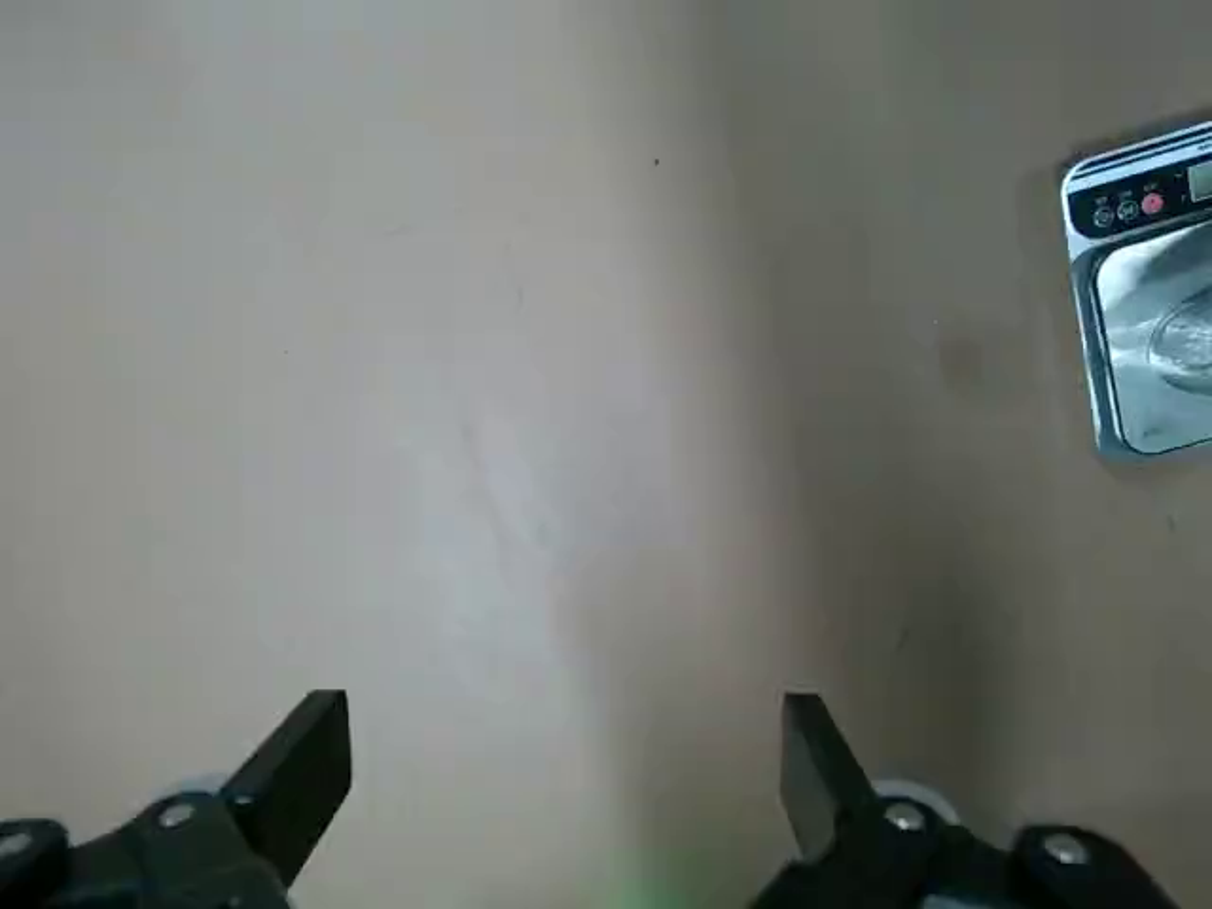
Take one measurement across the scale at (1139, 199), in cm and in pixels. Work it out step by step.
Real size ≈ 20.0 cm
Opposite edges: (1136, 144), (1136, 457)
Apparent size = 457 - 144 = 313 px
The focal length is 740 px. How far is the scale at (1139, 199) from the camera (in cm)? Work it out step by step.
Distance = focal length × real size / apparent size = 740 × 20.0 / 313 = 47.3 cm
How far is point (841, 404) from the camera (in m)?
0.52
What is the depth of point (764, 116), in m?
0.48
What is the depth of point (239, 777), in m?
0.11
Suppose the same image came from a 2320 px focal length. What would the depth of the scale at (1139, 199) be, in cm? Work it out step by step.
Distance = focal length × real size / apparent size = 2320 × 20.0 / 313 = 148.2 cm
